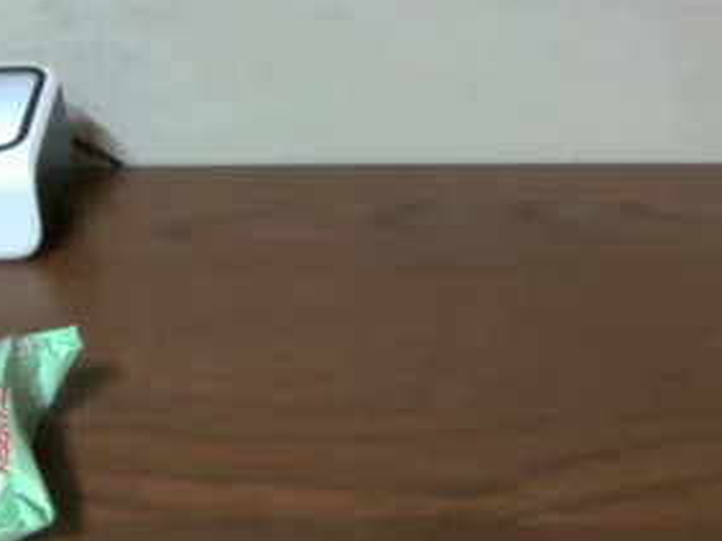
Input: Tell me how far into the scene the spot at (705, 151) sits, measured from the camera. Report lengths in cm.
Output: I'd say 59.7 cm.
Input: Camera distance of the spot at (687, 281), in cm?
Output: Around 45.3 cm.
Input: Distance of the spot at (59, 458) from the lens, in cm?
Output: About 34.3 cm from the camera.
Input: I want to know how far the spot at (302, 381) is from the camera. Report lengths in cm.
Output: Maybe 38.5 cm.
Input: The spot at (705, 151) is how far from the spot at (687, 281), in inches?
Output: That's roughly 7.2 in.
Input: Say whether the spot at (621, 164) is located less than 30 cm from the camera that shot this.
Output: nope
